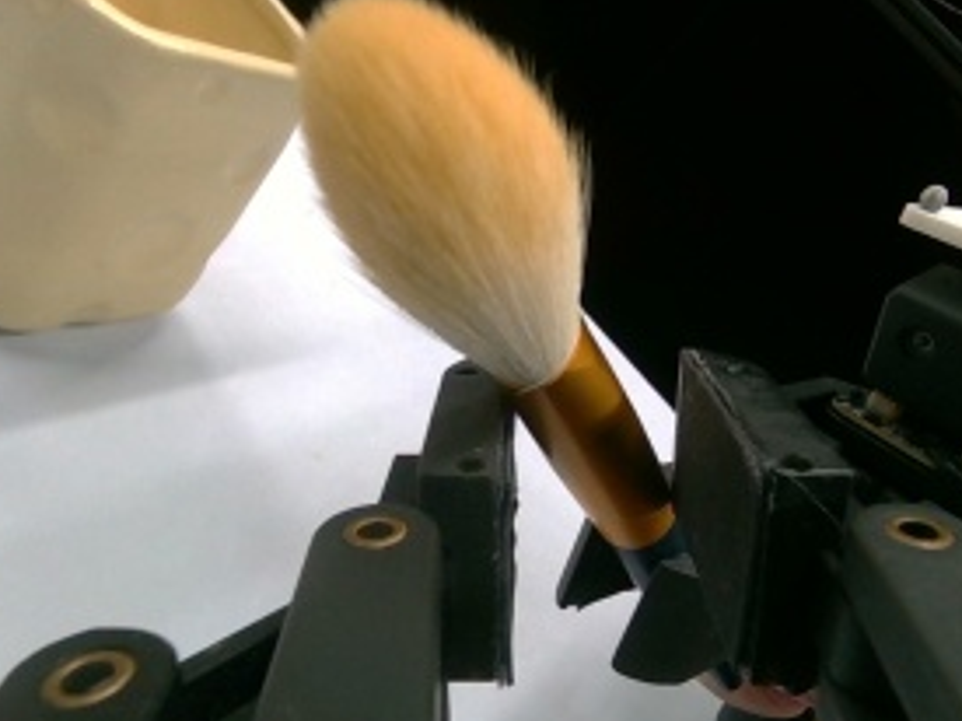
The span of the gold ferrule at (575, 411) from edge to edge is 0.013 m.
